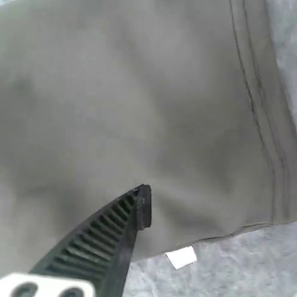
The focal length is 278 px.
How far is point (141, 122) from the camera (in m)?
0.165
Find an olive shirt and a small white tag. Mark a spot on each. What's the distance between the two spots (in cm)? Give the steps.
Olive shirt: at (121, 111), depth ≈ 16.6 cm
Small white tag: at (180, 256), depth ≈ 17.2 cm
Gap across the image ≈ 9.6 cm
Depth gap = 17.2 - 16.6 = 0.6 cm
Distance = √(gap across the image² + depth gap²) = √(9.6² + 0.6²) = 9.6 cm
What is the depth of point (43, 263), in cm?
8.1
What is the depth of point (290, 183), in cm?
16.0
